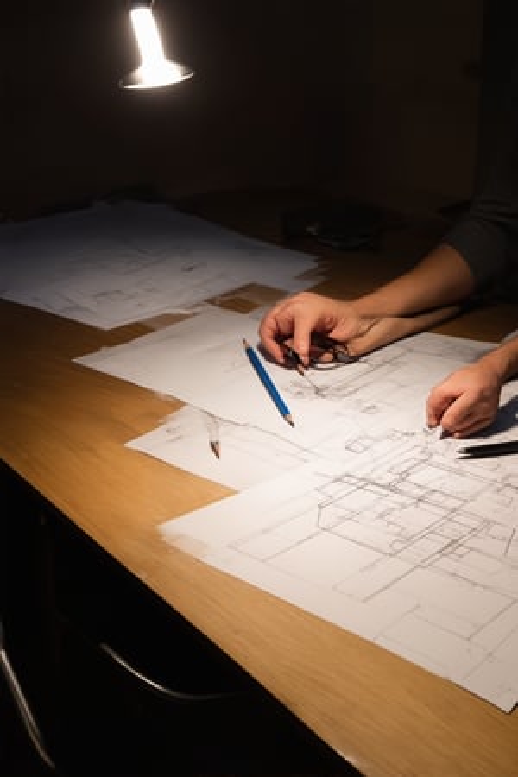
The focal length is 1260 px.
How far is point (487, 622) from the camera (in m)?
1.348
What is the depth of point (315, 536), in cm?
147.1
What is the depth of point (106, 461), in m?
1.654
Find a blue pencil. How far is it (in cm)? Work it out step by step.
Location: (268, 384)
Opposite edges: (244, 341), (292, 425)
Span in pixels = √((292 - 244)² + (425 - 341)²) = 97 px
True span ≈ 14.0 cm
Depth = focal length · true span / span in pixels = 1260 · 14.0 / 97 = 181.9 cm
